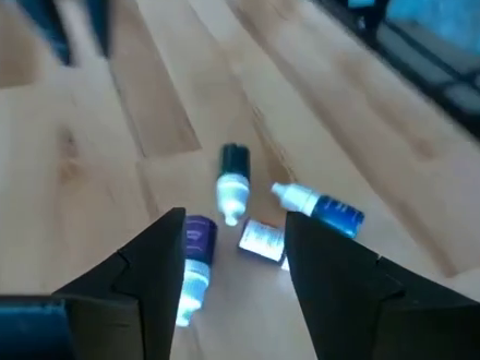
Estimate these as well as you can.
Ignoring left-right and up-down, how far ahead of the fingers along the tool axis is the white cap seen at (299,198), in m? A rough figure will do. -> Looks like 0.07 m.
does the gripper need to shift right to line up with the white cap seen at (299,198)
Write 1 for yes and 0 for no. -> 1
